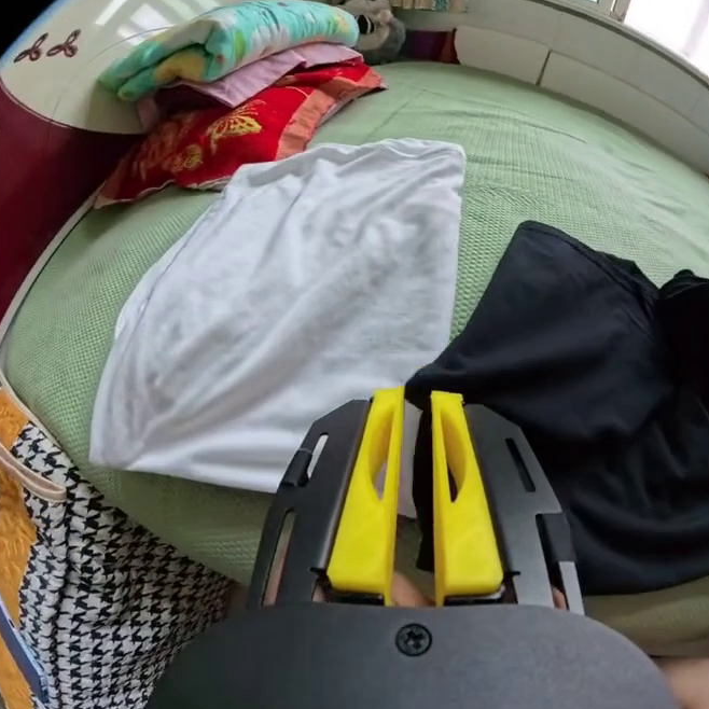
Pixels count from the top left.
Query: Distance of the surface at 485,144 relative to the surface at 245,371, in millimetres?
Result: 591mm
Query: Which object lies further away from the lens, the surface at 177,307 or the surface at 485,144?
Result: the surface at 485,144
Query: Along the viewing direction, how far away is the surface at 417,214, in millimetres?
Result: 256mm
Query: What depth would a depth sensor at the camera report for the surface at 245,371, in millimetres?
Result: 223mm
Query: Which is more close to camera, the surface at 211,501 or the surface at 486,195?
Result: the surface at 211,501
